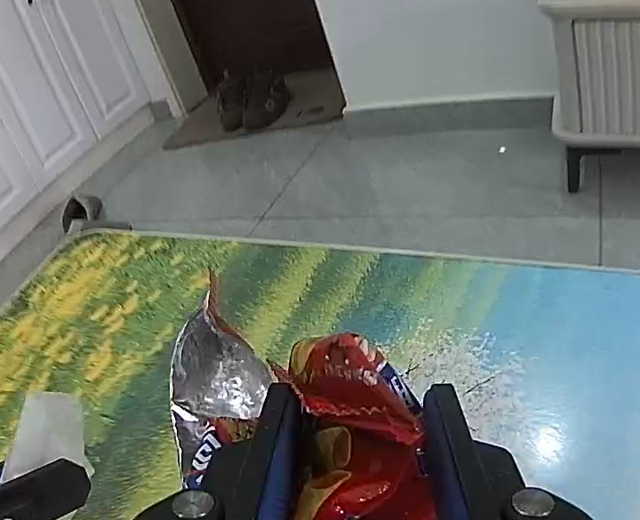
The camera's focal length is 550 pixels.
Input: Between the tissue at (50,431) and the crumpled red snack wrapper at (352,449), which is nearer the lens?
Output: crumpled red snack wrapper
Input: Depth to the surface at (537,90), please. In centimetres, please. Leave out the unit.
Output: 123.9
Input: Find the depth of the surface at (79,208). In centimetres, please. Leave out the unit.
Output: 163.7
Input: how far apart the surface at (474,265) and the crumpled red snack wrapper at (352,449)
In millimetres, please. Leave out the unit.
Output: 199
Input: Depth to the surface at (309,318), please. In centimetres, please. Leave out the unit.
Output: 30.2
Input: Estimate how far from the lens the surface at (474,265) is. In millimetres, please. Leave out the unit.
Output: 290
